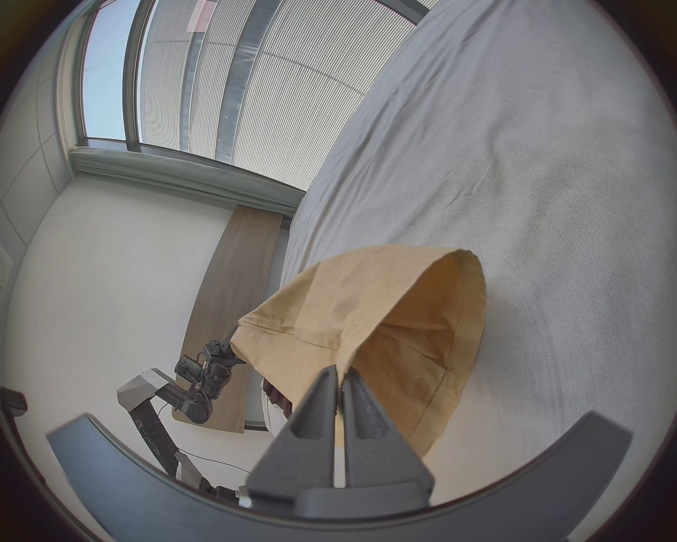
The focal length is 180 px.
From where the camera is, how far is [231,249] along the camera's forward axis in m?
1.144

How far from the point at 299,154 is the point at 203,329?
49.88 inches

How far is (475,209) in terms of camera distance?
0.149 m

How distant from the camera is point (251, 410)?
0.777 metres

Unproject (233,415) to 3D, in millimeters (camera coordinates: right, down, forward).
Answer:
(-531, 738, 702)

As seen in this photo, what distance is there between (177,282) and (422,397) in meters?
1.337

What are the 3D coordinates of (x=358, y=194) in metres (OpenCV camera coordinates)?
(0.049, -0.183, 0.415)

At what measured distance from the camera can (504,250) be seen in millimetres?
118

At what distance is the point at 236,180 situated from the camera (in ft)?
3.688

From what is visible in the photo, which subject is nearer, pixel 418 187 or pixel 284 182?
pixel 418 187

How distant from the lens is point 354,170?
481mm

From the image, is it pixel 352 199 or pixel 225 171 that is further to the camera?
pixel 225 171

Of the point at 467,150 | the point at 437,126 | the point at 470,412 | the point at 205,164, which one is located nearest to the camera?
the point at 470,412

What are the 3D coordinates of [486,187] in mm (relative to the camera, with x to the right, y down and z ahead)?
(147, -83, 139)

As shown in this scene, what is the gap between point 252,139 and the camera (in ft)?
3.331

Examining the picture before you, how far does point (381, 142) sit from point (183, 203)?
5.273 ft

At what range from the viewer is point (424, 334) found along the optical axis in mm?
161

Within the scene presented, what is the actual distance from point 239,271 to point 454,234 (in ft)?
3.947

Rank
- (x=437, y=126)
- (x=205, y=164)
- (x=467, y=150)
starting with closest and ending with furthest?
(x=467, y=150)
(x=437, y=126)
(x=205, y=164)

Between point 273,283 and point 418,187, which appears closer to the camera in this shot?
point 418,187

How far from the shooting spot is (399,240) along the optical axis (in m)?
0.248

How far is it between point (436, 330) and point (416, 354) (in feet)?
0.102

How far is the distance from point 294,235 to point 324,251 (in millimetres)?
675
